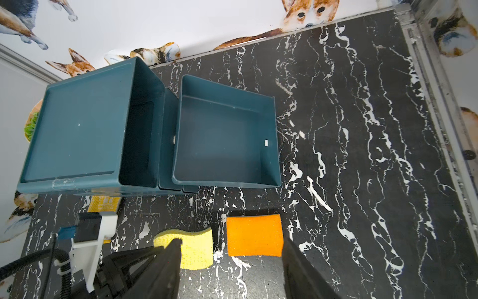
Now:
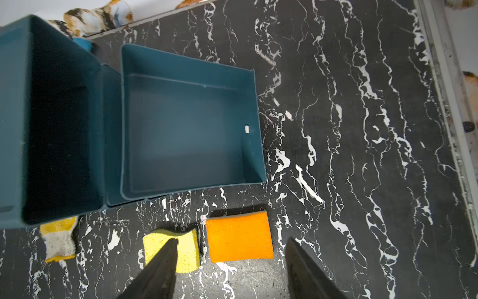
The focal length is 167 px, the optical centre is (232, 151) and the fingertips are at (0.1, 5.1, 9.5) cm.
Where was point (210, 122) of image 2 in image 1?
[237, 136]
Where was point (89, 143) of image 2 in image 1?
[151, 141]
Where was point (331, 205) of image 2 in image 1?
[339, 213]
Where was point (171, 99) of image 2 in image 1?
[209, 115]
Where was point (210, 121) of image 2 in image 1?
[236, 134]
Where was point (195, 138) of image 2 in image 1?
[224, 146]
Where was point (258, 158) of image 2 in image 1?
[274, 166]
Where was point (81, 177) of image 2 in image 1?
[141, 165]
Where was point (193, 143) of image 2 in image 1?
[222, 150]
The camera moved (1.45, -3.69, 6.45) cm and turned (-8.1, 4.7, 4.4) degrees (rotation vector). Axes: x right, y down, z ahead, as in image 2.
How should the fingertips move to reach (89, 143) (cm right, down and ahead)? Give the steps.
Match in image 1: (151, 141)
Lens distortion: small
With the camera's turn undone = (151, 141) rotated by (8.1, -4.7, -4.4) degrees = (130, 123)
Parallax in x = 130 - 89 = 41 px
Pixels from centre = 130 - 232 = -102 px
Depth = (focal length * move right - pixels from centre * move ahead) / parallax = (167 * 1.45 - (-102) * 6.45) / 41 = (242.15 - (-657.9)) / 41 = 900.05 / 41 = 22.0 cm
Right of the camera = (x - centre x) * depth / focal length = (89 - 232) * 22.0 / 167 = -18.8 cm
Down from the camera = (y - centre y) * depth / focal length = (143 - 151) * 22.0 / 167 = -1.1 cm
Offset = (right, down, depth) - fingertips = (-18.8, -1.1, 22.0) - (0.1, 5.1, 9.5) = (-18.9, -6.2, 12.5) cm
If I closed now, would that point be between the fingertips? no
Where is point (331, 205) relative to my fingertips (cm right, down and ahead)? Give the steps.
Match in image 1: (339, 213)
Lens distortion: small
With the camera's turn undone = (339, 213) rotated by (8.1, -4.7, -4.4) degrees = (320, 178)
Parallax in y = 178 - 205 = -27 px
Pixels from centre = 178 - 151 = 27 px
Depth = (focal length * move down - pixels from centre * move ahead) / parallax = (167 * (-3.69) - 27 * 6.45) / (-27) = (-616.23 - 174.15) / (-27) = -790.38 / (-27) = 29.3 cm
Right of the camera: about 17.6 cm
Down from the camera: about 8.7 cm
Offset = (right, down, depth) - fingertips = (17.6, 8.7, 29.3) - (0.1, 5.1, 9.5) = (17.5, 3.6, 19.8) cm
If I closed now, would that point be between the fingertips? no
